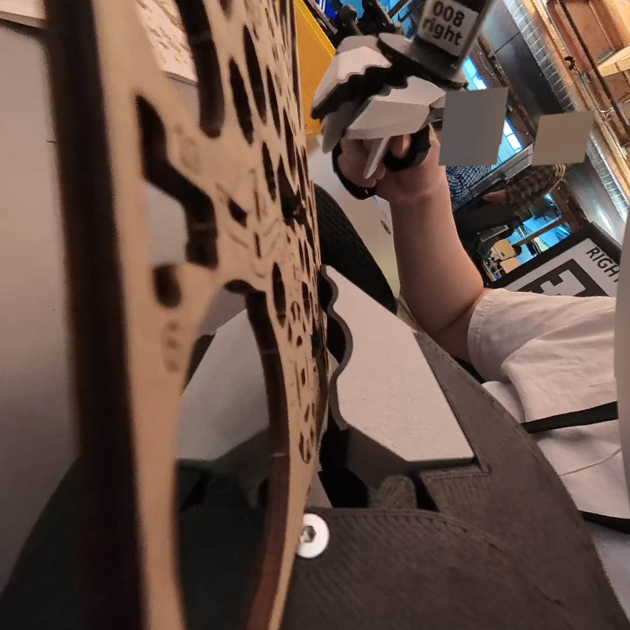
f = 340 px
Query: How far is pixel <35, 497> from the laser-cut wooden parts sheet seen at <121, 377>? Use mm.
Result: Approximately 102 mm
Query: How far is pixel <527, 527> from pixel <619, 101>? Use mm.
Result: Approximately 6439 mm
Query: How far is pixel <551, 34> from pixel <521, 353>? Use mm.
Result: Approximately 6002 mm
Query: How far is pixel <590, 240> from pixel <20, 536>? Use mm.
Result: Approximately 862 mm
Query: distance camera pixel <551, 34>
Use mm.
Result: Approximately 4132 mm
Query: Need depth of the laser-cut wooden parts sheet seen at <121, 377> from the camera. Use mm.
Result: Approximately 30 mm
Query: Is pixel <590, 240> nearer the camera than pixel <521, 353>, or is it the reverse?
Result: Pixel <521, 353>
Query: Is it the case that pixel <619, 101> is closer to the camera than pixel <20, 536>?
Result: No
